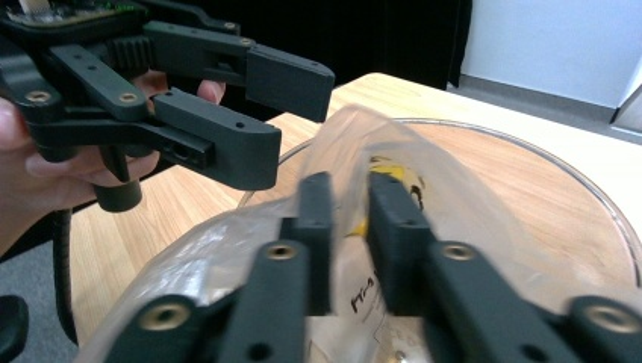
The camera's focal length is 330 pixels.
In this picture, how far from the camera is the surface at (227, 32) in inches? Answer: Approx. 6.3 inches.
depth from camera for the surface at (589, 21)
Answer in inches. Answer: Approx. 52.6 inches.
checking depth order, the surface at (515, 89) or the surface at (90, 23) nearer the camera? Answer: The surface at (90, 23).
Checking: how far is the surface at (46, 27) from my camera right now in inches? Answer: Approx. 4.4 inches.
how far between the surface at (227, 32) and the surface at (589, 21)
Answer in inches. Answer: Approx. 68.5 inches.
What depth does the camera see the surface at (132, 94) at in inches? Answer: Approx. 4.1 inches.
